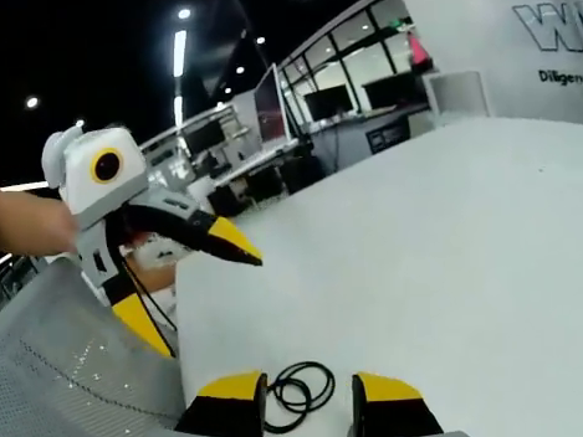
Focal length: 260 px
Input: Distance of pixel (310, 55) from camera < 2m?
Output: no
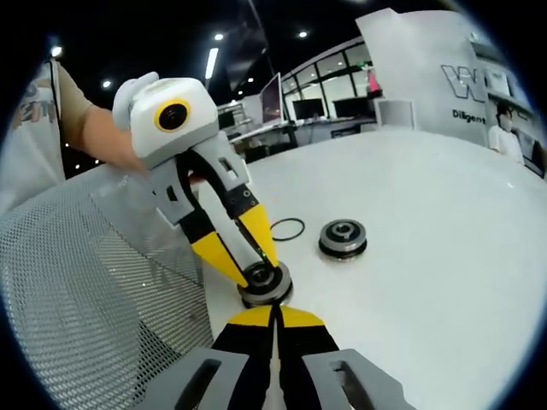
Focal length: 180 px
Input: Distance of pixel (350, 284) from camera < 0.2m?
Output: yes
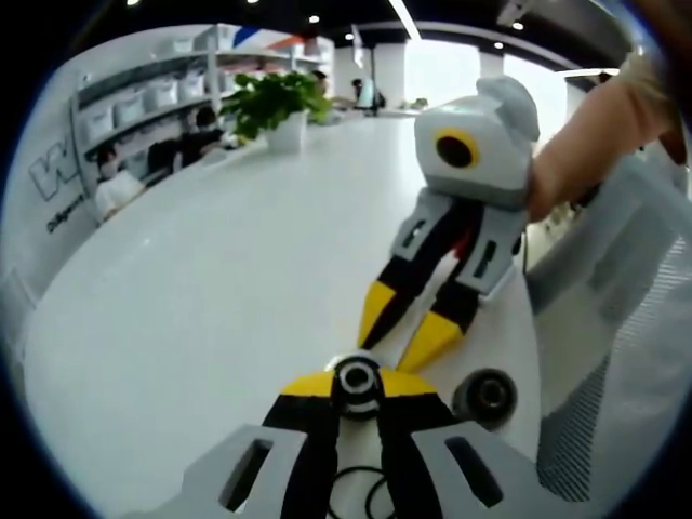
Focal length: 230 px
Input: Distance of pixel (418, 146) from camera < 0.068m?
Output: no
